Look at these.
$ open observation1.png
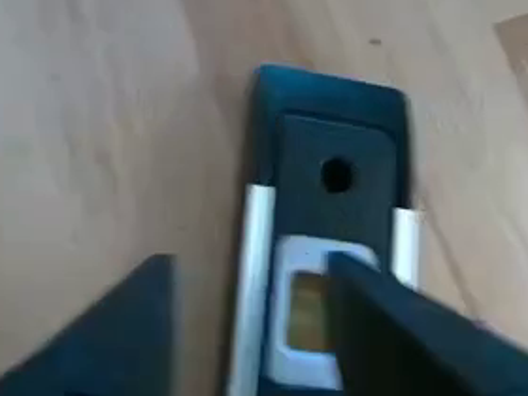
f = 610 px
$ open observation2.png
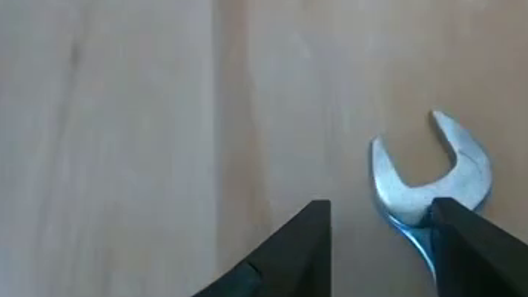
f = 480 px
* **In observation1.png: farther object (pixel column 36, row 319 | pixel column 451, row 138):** pixel column 451, row 138
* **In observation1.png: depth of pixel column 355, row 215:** 14 cm
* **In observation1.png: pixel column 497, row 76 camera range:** 18 cm
